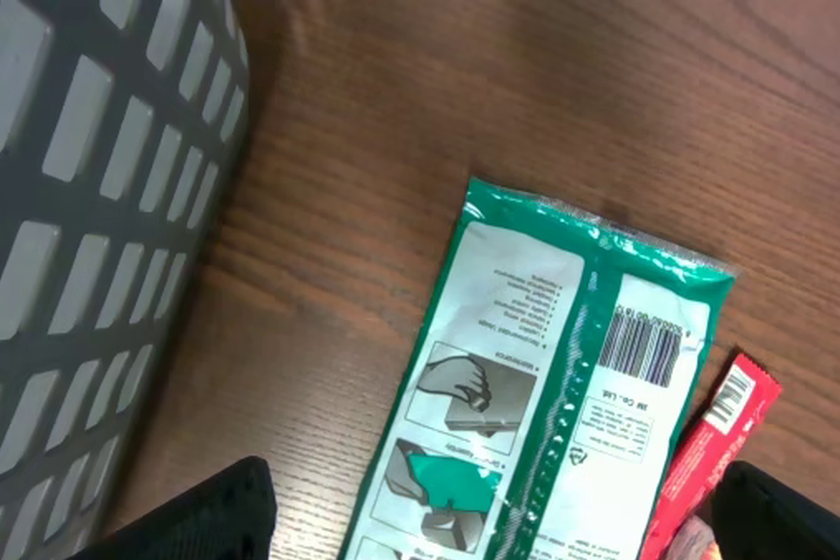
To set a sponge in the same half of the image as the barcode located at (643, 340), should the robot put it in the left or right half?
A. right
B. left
A
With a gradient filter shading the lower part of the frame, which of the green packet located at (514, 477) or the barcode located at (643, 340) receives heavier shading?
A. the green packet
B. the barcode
A
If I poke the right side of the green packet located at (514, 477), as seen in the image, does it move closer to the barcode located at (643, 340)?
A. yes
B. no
B
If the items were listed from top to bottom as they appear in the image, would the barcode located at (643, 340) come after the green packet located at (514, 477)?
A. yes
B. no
B
